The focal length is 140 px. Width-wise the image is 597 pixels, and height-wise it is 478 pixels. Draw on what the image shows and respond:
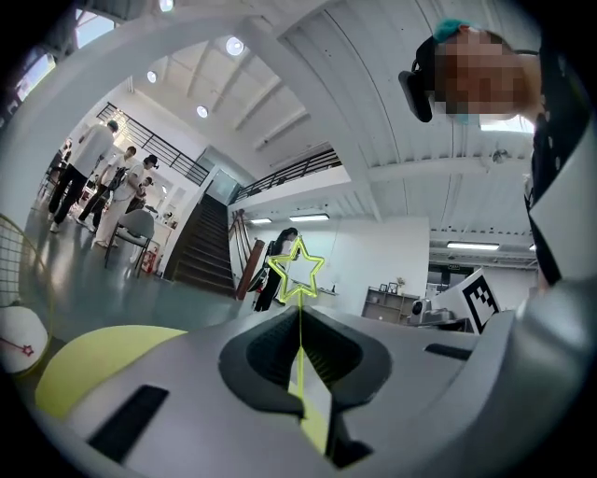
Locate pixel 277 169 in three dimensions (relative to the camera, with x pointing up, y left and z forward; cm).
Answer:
(346.0, 105.7, 659.1)

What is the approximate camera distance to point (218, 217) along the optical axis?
4.387 meters

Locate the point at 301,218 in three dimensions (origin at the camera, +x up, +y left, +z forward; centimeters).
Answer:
(45.7, -7.1, 324.4)

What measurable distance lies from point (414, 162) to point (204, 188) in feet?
10.332

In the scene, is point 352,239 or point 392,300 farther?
point 352,239

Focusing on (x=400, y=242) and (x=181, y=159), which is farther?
(x=181, y=159)

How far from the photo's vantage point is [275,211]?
4.175 metres

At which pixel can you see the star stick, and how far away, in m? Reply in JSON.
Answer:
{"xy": [298, 272], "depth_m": 3.296}

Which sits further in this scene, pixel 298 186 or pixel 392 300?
pixel 298 186

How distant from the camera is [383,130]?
1208 mm

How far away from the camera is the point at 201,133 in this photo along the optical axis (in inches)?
175.60

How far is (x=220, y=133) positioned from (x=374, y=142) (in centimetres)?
671.6

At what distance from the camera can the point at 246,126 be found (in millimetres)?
4983

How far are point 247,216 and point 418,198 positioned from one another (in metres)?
4.957

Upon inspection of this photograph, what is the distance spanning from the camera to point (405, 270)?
1975 mm

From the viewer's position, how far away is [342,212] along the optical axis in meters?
3.100

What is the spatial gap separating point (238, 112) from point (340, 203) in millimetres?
5749

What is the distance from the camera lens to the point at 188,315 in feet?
3.962
